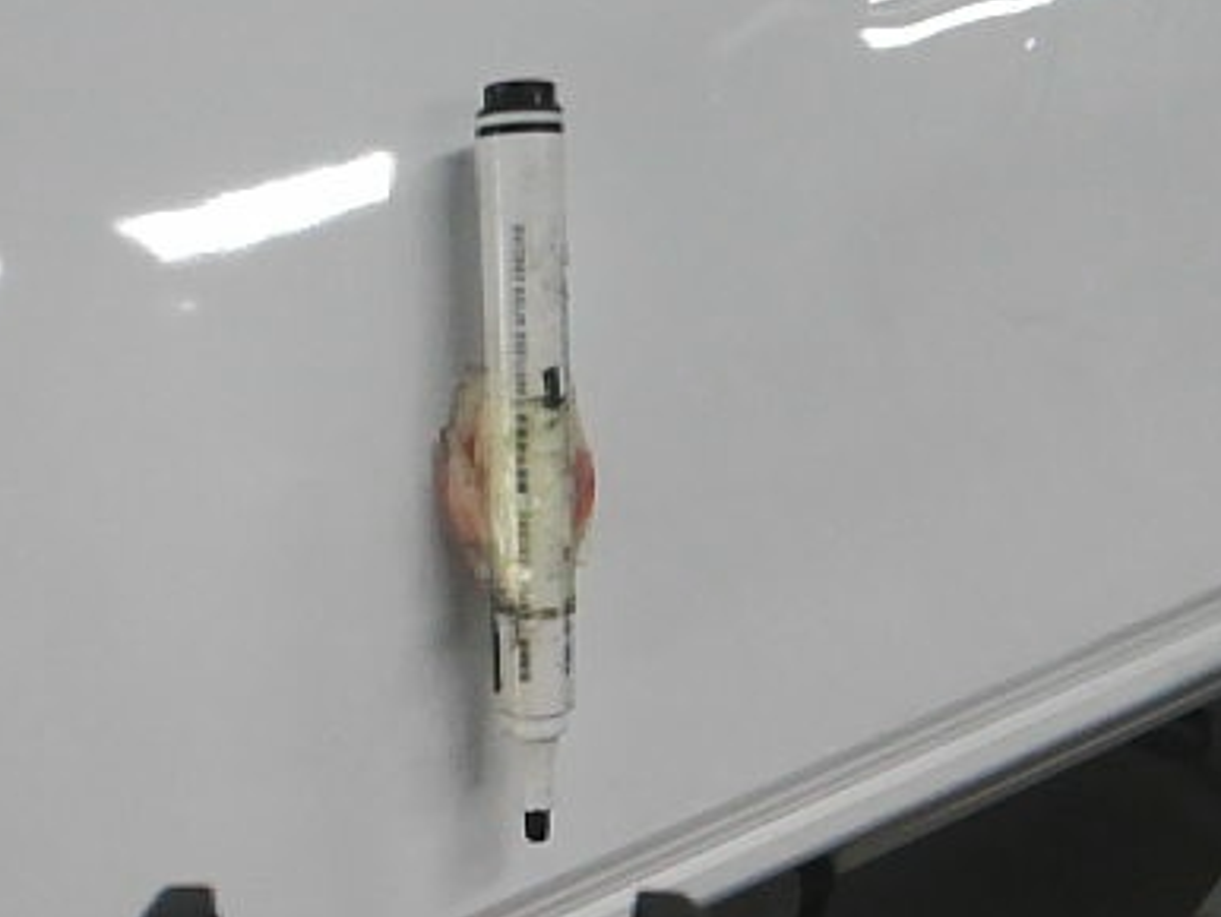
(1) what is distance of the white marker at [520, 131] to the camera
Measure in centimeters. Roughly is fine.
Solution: 27
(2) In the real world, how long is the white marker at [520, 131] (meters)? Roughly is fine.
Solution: 0.14
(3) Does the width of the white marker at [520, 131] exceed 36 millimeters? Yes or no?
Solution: no
